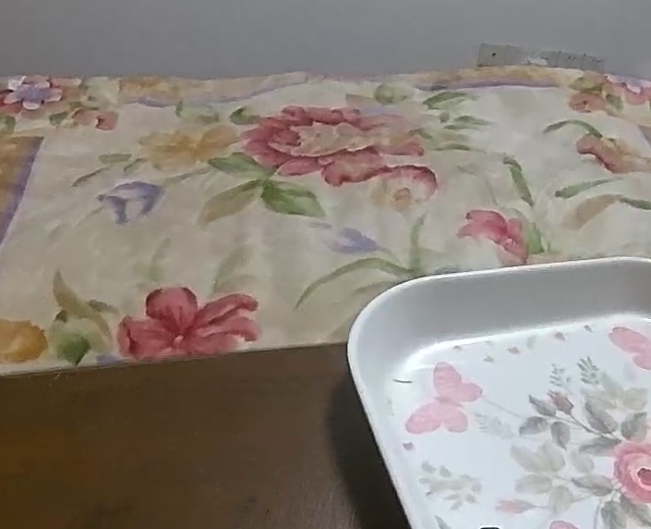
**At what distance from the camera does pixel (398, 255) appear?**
75.8 cm

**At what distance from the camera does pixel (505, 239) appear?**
80.9 cm

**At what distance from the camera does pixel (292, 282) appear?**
71.5 cm

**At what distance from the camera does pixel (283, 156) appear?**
95.7 cm

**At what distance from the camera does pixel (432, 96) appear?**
118.5 cm

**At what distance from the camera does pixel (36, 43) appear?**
182.2 cm

